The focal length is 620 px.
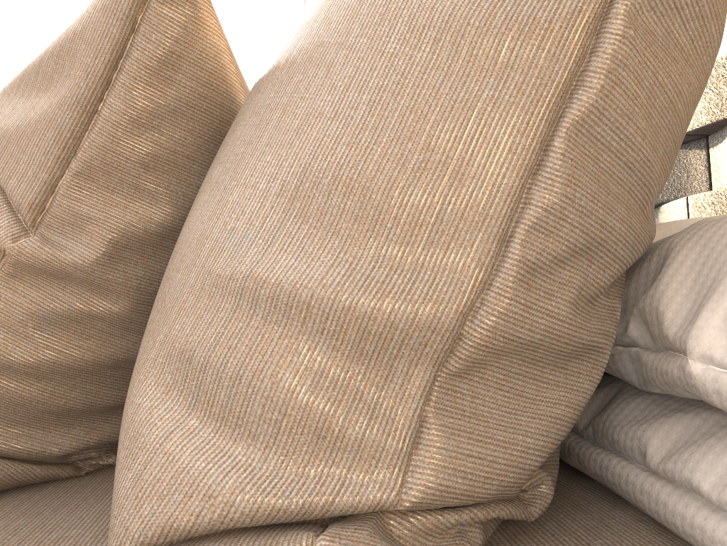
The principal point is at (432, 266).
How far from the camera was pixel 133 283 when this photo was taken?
49 cm

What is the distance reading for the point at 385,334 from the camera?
0.95 ft

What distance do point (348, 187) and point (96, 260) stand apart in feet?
0.86

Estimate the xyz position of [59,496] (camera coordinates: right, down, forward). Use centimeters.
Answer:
(-29, 18, 49)

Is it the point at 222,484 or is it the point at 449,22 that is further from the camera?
the point at 449,22

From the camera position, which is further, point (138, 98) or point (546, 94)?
point (138, 98)

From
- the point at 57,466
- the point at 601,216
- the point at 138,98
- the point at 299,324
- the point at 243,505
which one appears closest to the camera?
the point at 243,505

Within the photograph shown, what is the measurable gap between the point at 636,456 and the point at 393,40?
0.90 ft

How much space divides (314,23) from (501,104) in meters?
0.13

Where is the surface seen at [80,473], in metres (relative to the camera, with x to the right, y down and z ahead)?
(-0.30, 0.18, 0.54)

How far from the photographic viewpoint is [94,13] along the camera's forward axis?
1.41ft

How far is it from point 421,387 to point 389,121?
0.13 metres

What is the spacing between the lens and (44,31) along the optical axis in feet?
9.62

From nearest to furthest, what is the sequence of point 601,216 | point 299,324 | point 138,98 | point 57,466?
point 299,324
point 601,216
point 138,98
point 57,466

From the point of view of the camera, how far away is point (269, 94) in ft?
1.19

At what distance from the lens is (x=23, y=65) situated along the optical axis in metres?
2.84

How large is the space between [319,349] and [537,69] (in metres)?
0.17

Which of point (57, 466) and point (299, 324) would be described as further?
point (57, 466)

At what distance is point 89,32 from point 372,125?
0.26 metres

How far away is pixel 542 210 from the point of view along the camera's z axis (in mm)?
301

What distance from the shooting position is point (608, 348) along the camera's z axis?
0.36m

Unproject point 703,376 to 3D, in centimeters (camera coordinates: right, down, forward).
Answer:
(13, 5, 30)

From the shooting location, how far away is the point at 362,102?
12.5 inches
